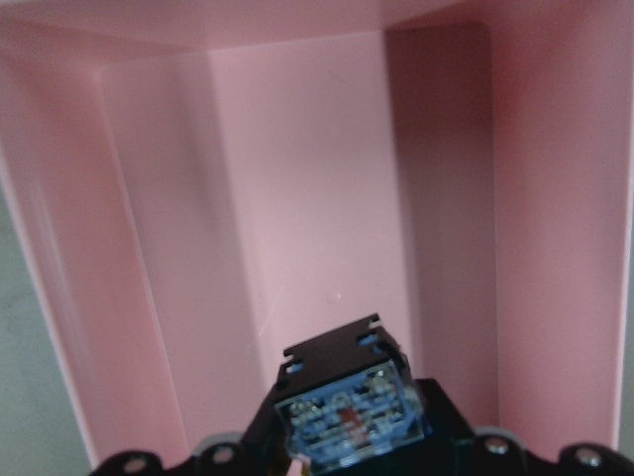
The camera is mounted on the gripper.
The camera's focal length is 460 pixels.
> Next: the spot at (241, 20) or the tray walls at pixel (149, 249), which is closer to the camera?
The spot at (241, 20).
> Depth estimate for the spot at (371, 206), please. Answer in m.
0.278 m.
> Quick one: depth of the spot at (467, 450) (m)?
0.111 m.
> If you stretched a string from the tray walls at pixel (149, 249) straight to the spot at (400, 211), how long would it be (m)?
0.152 m.
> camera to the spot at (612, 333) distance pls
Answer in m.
0.213 m.
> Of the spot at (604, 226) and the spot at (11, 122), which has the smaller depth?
The spot at (11, 122).
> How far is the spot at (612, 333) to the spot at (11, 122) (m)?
0.266 m.
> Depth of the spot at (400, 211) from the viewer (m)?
0.281 m.
